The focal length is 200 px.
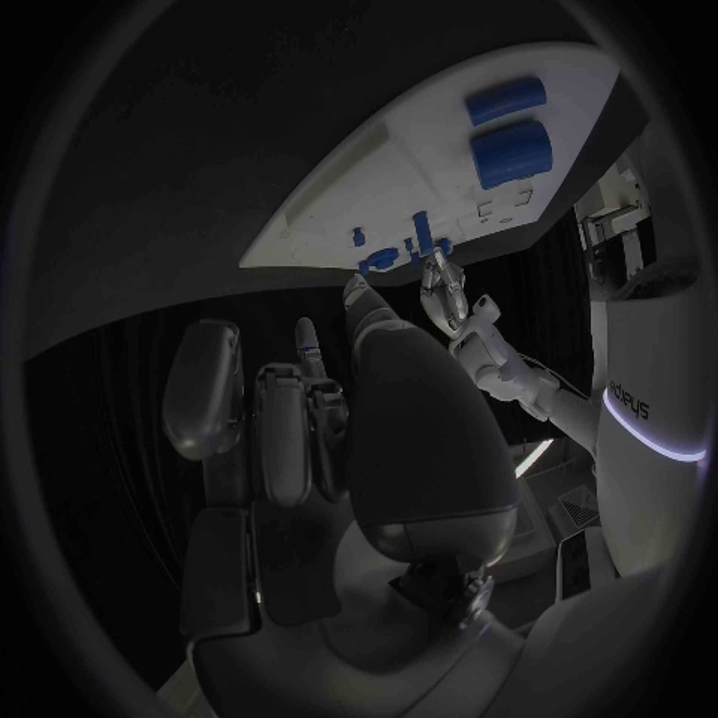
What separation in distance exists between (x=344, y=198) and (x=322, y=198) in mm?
19

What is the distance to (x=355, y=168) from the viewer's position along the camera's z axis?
11.1 centimetres

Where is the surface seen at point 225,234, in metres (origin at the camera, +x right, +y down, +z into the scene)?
(-0.130, -0.100, 0.162)

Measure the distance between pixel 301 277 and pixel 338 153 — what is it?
11.43 inches

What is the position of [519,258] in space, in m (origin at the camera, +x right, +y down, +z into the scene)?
(1.141, -0.552, 1.040)

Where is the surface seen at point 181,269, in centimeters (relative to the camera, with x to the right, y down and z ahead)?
(-20.7, -8.5, 17.8)

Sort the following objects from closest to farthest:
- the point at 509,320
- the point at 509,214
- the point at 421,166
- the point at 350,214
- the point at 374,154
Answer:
the point at 374,154 < the point at 421,166 < the point at 350,214 < the point at 509,214 < the point at 509,320

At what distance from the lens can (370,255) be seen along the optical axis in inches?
13.88

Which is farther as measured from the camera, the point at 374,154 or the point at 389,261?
the point at 389,261

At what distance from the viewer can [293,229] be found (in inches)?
6.53

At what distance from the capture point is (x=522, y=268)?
1.039 meters

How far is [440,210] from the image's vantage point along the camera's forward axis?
194 millimetres

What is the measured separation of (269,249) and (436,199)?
192mm

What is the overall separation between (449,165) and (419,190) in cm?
3.5

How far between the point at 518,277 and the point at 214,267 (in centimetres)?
162.4

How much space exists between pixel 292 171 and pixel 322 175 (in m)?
0.024

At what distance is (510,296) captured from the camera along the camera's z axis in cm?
113.9

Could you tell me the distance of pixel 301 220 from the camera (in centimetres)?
15.6

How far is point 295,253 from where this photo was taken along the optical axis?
25.5 centimetres

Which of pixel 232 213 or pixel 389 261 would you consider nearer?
pixel 232 213

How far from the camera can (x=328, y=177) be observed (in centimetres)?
12.3

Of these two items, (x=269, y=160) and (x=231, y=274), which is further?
(x=231, y=274)

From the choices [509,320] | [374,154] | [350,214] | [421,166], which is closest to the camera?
[374,154]
